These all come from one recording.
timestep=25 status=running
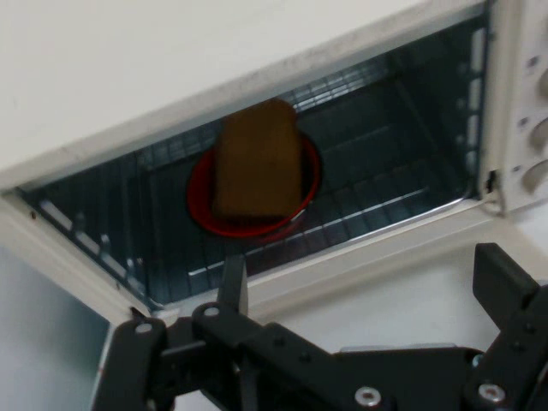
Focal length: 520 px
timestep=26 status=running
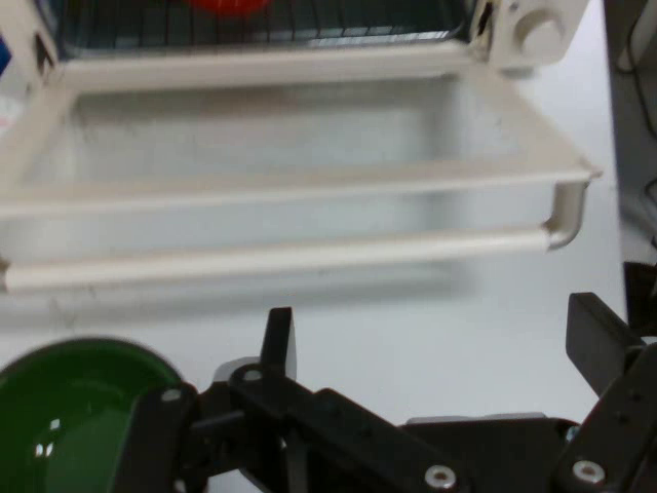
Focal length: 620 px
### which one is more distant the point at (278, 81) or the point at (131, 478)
The point at (278, 81).

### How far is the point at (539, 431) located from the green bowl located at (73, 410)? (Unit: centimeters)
38.5 centimeters.

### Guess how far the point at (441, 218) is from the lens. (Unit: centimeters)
53.9 centimeters.

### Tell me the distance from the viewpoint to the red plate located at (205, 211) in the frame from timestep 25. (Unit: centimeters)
62.6 centimeters.

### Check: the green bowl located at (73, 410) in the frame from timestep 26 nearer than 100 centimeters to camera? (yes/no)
Yes.

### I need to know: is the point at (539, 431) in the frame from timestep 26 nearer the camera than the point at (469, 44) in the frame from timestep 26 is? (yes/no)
Yes.

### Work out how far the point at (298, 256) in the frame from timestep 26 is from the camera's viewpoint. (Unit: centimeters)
40.2 centimeters.

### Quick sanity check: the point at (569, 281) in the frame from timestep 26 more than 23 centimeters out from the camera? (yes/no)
Yes.

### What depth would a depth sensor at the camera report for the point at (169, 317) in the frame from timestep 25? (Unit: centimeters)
55.0 centimeters.

